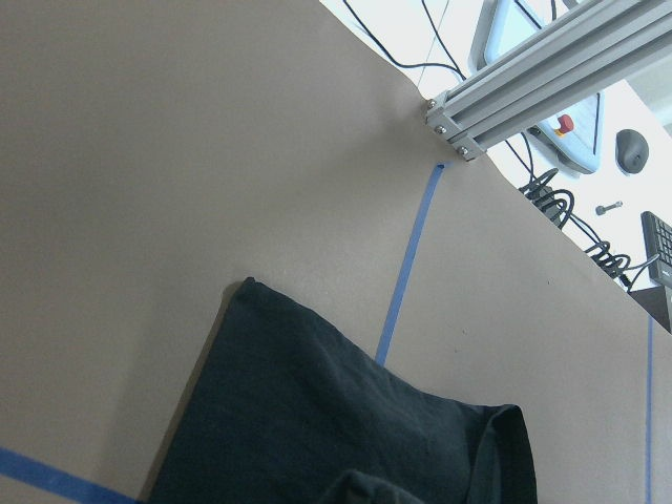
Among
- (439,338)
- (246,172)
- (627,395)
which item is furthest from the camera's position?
(627,395)

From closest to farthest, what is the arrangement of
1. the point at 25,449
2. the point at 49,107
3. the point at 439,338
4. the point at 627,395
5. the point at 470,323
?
the point at 25,449 < the point at 49,107 < the point at 439,338 < the point at 470,323 < the point at 627,395

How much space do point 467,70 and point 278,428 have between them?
0.622 metres

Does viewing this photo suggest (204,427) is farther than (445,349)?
No

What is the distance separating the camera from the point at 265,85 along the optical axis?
0.371 meters

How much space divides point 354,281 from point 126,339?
0.166 meters

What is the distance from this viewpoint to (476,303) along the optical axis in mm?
446

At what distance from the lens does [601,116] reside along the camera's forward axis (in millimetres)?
892

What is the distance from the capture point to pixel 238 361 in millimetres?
302

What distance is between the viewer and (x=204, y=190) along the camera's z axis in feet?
1.053

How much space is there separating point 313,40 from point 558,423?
16.57 inches

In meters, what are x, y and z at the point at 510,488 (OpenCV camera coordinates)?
(0.144, 0.194, 0.404)

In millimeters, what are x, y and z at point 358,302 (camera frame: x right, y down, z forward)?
(17, 36, 368)

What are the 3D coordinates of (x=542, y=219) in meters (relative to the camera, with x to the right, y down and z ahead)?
(0.233, -0.040, 0.553)

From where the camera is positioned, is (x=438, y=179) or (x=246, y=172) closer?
(x=246, y=172)

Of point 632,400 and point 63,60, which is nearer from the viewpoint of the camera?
point 63,60

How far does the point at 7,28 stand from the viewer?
276mm

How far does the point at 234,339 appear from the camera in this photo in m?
0.303

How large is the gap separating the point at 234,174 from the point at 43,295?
14.0 centimetres

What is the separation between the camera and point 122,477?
0.828ft

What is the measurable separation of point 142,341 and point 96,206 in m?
0.082

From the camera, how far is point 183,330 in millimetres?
288

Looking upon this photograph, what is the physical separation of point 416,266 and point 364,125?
0.129 m
